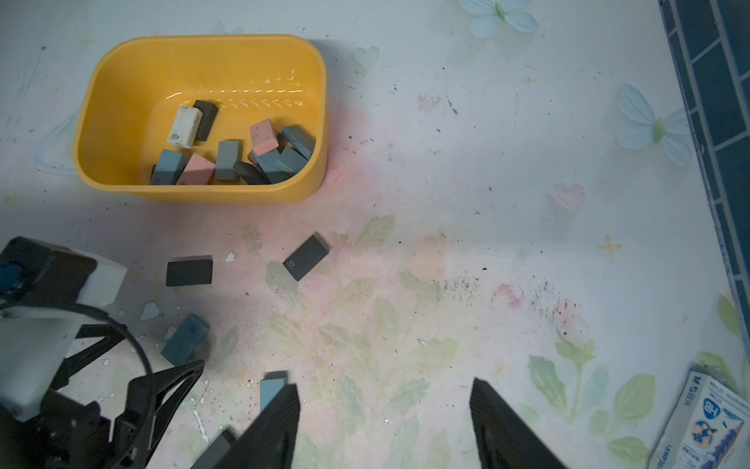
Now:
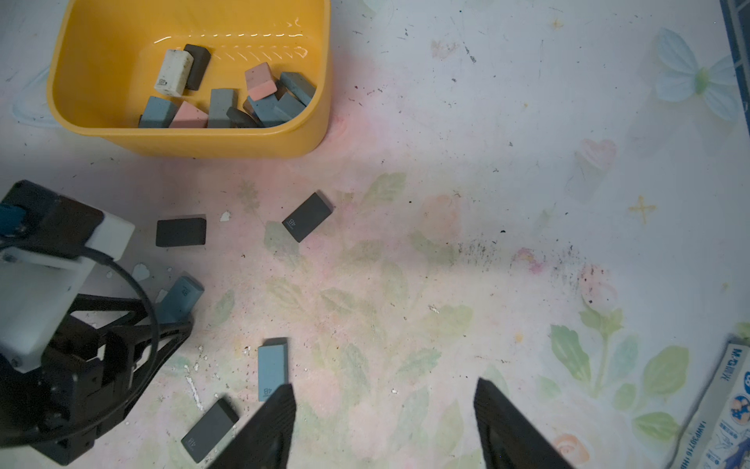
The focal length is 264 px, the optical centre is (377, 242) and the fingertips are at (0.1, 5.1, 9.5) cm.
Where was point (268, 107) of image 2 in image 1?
[270, 159]
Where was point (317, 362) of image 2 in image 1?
[315, 393]
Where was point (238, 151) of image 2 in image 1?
[244, 200]
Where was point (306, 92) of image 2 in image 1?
[305, 145]
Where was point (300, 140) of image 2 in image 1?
[301, 189]
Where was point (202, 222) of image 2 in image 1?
[208, 263]
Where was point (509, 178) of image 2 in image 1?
[489, 219]
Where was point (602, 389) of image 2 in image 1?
[577, 416]
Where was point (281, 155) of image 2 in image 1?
[282, 201]
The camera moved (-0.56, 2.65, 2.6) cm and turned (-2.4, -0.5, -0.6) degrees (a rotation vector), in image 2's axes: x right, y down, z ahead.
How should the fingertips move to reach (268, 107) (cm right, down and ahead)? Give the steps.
Same point in image 1: (270, 159)
Lens distortion: small, but non-square pixels can throw off triangulation
Estimated depth: about 26.0 cm
Right of the camera: about -10.8 cm
Down from the camera: about -12.4 cm
Offset = (right, down, depth) - fingertips = (-10.8, -12.4, 26.0) - (0.1, 5.1, 9.5) = (-10.9, -17.5, 16.5) cm
If I closed now, would that point be between the fingertips? no
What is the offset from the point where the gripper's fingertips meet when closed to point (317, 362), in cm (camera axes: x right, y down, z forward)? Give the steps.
Same point in image 1: (315, 393)
Lens distortion: small, but non-square pixels can throw off triangulation
Estimated depth: about 25.0 cm
Right of the camera: about -5.7 cm
Down from the camera: about 10.6 cm
Offset = (right, down, depth) - fingertips = (-5.7, 10.6, 25.0) - (0.1, 5.1, 9.5) = (-5.8, 5.5, 15.5) cm
If I closed now, would that point be between the fingertips? no
